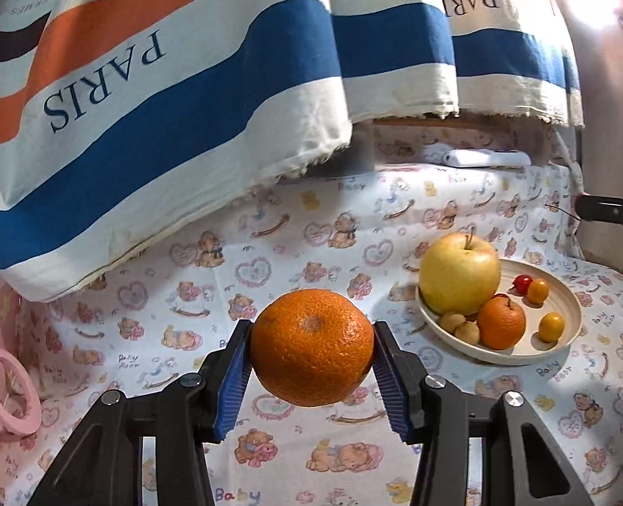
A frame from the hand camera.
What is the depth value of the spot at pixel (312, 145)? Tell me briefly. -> Roughly 160 millimetres.
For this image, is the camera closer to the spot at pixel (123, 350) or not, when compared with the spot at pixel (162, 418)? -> Nope.
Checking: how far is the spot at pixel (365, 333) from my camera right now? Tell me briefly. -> Looks like 100 millimetres.
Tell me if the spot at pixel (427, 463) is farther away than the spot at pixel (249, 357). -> Nope.
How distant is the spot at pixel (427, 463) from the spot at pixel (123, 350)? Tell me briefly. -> Around 329 millimetres, point to point.
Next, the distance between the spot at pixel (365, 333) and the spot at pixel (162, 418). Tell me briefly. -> 75 millimetres or so.
